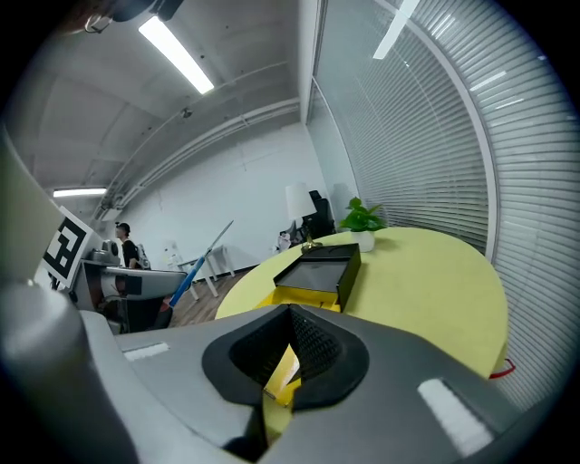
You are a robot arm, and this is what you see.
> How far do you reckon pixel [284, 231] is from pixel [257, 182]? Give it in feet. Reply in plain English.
About 3.6 feet.
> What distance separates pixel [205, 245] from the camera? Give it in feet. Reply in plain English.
I'd estimate 9.4 feet.
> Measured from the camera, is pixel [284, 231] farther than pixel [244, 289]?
yes
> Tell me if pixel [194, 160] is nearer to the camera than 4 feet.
no
